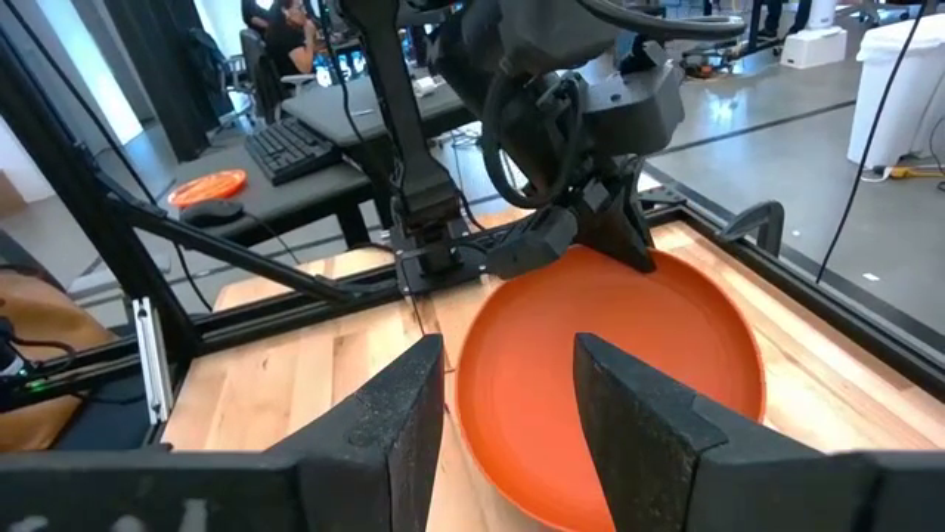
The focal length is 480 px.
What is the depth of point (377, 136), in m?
0.874
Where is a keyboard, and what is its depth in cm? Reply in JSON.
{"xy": [287, 148], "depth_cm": 107.5}
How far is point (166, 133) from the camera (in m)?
4.494
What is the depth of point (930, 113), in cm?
228.4
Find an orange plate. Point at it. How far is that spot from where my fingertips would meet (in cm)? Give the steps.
Where the fingertips would meet: at (514, 351), depth ≈ 10.9 cm
Orange plate: at (217, 185), depth ≈ 98.4 cm
Forward = object depth - fingertip depth = 98.4 - 10.9 = 87.5 cm
Right of the fingertips ≈ -52.9 cm
Down from the fingertips ≈ -19.4 cm
Straight-line distance = sqrt(forward^2 + right^2 + down^2) = sqrt(87.5^2 + (-52.9)^2 + (-19.4)^2) = 104.1 cm
